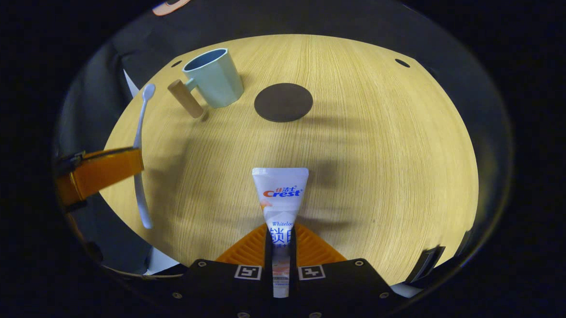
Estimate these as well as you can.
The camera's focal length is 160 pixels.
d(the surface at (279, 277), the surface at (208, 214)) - 0.115m
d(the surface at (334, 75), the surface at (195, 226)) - 0.339m
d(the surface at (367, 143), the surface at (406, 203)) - 0.098m
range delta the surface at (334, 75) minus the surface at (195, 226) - 0.078m
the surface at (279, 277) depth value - 0.102m
